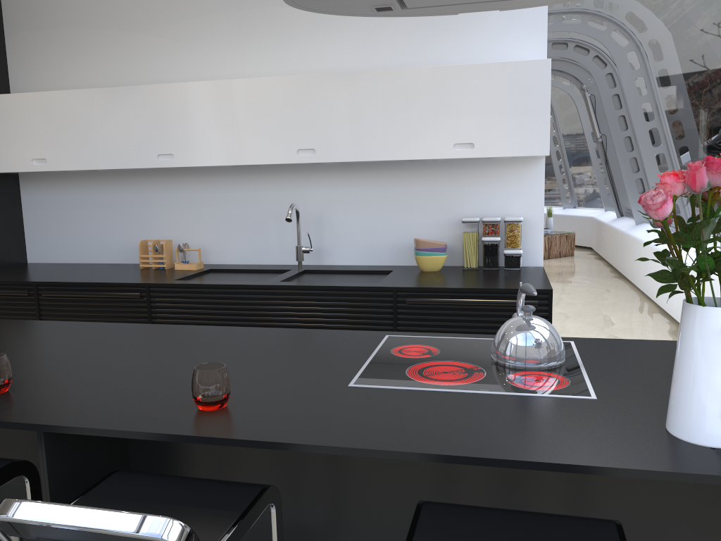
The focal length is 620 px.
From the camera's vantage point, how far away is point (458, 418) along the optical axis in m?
1.46

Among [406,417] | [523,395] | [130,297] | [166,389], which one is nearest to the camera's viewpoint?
[406,417]

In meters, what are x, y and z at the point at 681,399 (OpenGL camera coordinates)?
(0.67, -0.27, -1.30)

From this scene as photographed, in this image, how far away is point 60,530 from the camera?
1.14 m

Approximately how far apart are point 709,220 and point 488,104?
2397mm

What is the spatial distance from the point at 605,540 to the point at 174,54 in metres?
4.00

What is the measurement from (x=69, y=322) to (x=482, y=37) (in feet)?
9.11

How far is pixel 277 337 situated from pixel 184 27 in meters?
2.80

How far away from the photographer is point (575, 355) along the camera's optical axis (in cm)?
193

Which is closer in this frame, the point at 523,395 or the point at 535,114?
the point at 523,395

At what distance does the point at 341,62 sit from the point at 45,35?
217 cm

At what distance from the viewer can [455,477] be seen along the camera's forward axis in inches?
63.3

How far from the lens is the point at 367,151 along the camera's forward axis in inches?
144

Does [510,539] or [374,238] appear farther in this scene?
[374,238]

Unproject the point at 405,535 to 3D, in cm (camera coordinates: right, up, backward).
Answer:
(12, -70, -166)

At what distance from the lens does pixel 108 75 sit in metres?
4.34

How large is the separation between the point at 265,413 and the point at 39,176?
12.7ft

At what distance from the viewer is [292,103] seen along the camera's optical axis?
146 inches

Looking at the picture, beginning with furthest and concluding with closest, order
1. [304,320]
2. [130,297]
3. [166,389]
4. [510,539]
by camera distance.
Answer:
[130,297] > [304,320] > [166,389] > [510,539]

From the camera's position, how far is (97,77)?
4.35m

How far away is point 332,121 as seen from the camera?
368 cm

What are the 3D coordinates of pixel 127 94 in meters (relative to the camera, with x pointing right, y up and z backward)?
(-1.47, 1.11, -3.95)
